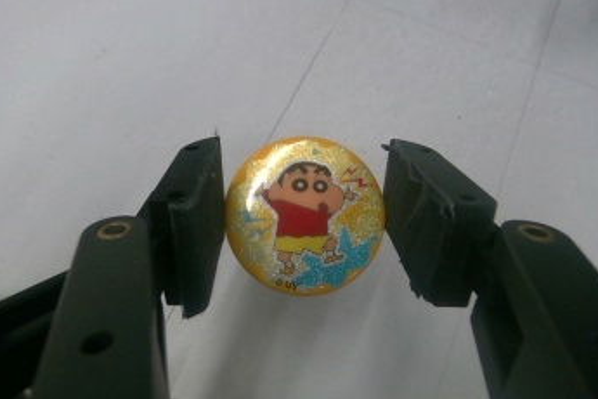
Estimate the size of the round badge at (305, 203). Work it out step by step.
Actual size ≈ 3.9 cm
Endpoints: (305, 137), (305, 294)
Size in the image = 294 − 137 = 157 px
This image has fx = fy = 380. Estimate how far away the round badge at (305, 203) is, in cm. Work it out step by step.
Distance = focal length × actual size / size in the image = 380 × 3.9 / 157 = 9.4 cm
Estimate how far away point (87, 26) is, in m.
0.174
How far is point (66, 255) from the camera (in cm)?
13.8
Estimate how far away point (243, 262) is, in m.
0.092
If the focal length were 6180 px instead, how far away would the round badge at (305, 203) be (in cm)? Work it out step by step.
Distance = focal length × actual size / size in the image = 6180 × 3.9 / 157 = 153.5 cm
